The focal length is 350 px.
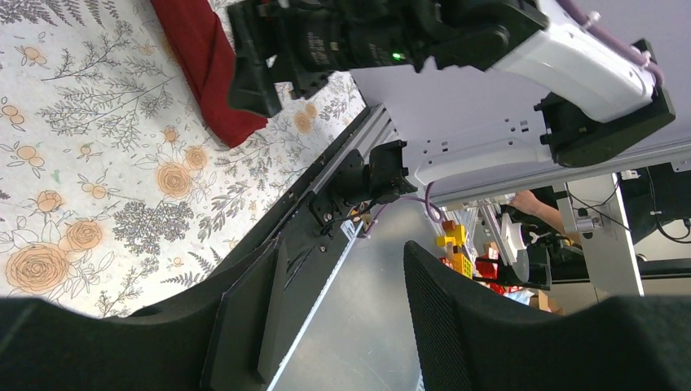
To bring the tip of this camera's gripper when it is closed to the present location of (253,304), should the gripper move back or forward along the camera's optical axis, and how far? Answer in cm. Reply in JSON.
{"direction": "back", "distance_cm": 4.7}

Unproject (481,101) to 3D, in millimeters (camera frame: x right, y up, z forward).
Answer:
(299, 217, 773)

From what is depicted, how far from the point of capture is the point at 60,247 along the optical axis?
30.1 cm

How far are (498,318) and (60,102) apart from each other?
40.9 centimetres

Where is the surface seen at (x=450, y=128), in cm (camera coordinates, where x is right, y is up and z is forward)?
(24.7, 17.0, 83.8)

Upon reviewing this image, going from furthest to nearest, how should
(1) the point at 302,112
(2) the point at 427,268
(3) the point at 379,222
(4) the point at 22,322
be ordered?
1. (3) the point at 379,222
2. (1) the point at 302,112
3. (2) the point at 427,268
4. (4) the point at 22,322

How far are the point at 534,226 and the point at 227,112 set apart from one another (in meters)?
1.338

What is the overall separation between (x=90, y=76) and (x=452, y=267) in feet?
2.827

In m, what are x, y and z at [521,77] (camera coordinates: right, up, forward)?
(0.359, 0.251, 0.718)

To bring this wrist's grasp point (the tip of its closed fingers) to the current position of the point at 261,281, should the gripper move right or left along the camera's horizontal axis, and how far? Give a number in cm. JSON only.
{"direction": "left", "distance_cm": 2.5}

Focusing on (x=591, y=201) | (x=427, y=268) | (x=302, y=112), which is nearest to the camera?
(x=427, y=268)

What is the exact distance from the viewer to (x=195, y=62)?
16.79 inches

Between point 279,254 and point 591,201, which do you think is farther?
point 591,201

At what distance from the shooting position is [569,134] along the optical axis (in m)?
0.407

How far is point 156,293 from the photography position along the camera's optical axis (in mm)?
356

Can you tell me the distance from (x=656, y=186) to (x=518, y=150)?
2.023 feet

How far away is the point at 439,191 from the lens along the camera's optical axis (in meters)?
0.943

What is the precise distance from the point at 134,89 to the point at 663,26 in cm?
78.2

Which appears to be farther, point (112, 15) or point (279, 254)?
point (112, 15)

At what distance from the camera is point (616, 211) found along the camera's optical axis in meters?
0.845

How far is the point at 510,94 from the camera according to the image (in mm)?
744

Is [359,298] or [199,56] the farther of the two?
[359,298]

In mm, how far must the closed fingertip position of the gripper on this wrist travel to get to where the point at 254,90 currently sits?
243

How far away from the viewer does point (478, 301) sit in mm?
79

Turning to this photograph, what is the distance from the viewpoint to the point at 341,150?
67.8 centimetres

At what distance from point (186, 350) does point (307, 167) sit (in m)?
0.534

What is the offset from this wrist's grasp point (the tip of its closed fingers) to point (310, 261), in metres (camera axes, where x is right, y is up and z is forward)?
(-0.054, -0.077, 0.390)
